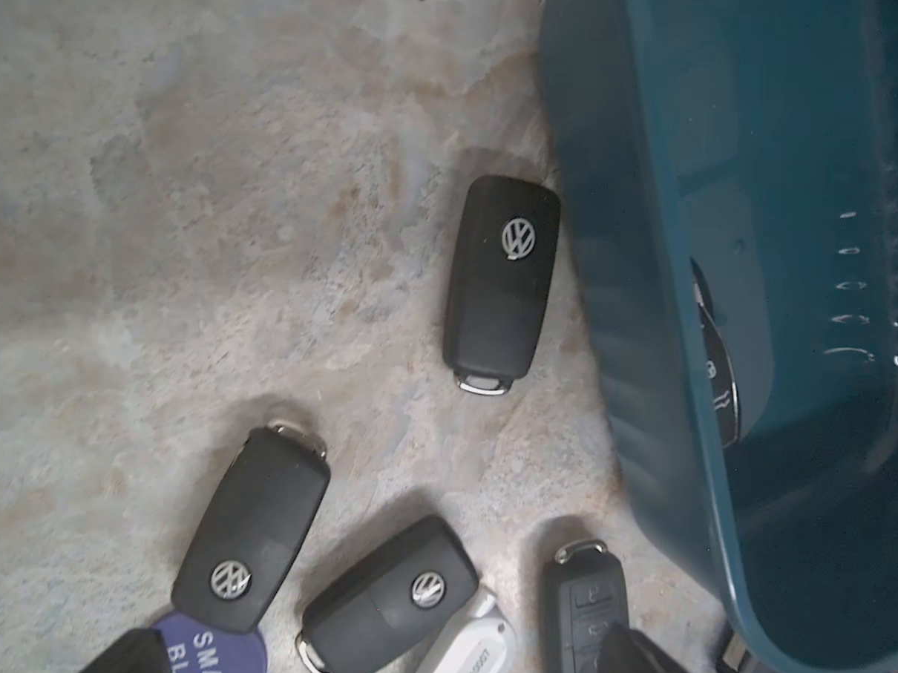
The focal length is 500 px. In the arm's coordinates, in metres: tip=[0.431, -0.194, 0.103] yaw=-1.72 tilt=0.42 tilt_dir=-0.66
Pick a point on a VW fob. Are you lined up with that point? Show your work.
VW fob: at (387, 597)
Where the gripper would land: (337, 486)
Error right in the image ~ 0.015 m
Error up in the image ~ -0.034 m
Image right, in the arm's axes = (cos(yaw), sin(yaw)) = (cos(-1.72), sin(-1.72)) = (-0.149, -0.989)
Image up, in the arm's axes = (-sin(yaw), cos(yaw)) = (0.989, -0.149)
Move = error right * image right + error up * image up = 0.015 * (-0.149, -0.989) + (-0.034) * (0.989, -0.149) = (-0.036, -0.010) m
Goal = tip + move = (0.431, -0.194) + (-0.036, -0.010) = (0.395, -0.204) m
Distance to move = sqrt((-0.036)**2 + (-0.010)**2) = 0.037 m
Lined up (within 0.02 m)? 0.037 >= 0.02, so no
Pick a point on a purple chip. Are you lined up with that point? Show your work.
Purple chip: at (211, 668)
Where the gripper would land: (337, 486)
Error right in the image ~ -0.046 m
Error up in the image ~ -0.059 m
Image right, in the arm's axes = (cos(yaw), sin(yaw)) = (cos(-1.72), sin(-1.72)) = (-0.149, -0.989)
Image up, in the arm's axes = (-sin(yaw), cos(yaw)) = (0.989, -0.149)
Move = error right * image right + error up * image up = -0.046 * (-0.149, -0.989) + (-0.059) * (0.989, -0.149) = (-0.051, 0.054) m
Goal = tip + move = (0.431, -0.194) + (-0.051, 0.054) = (0.380, -0.140) m
Distance to move = sqrt((-0.051)**2 + 0.054**2) = 0.074 m
Lined up (within 0.02 m)? 0.074 >= 0.02, so no
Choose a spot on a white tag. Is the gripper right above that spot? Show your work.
White tag: at (461, 668)
Where the gripper would land: (337, 486)
Error right in the image ~ 0.044 m
Error up in the image ~ -0.067 m
Image right, in the arm's axes = (cos(yaw), sin(yaw)) = (cos(-1.72), sin(-1.72)) = (-0.149, -0.989)
Image up, in the arm's axes = (-sin(yaw), cos(yaw)) = (0.989, -0.149)
Move = error right * image right + error up * image up = 0.044 * (-0.149, -0.989) + (-0.067) * (0.989, -0.149) = (-0.073, -0.034) m
Goal = tip + move = (0.431, -0.194) + (-0.073, -0.034) = (0.358, -0.228) m
Distance to move = sqrt((-0.073)**2 + (-0.034)**2) = 0.081 m
Lined up (within 0.02 m)? 0.081 >= 0.02, so no
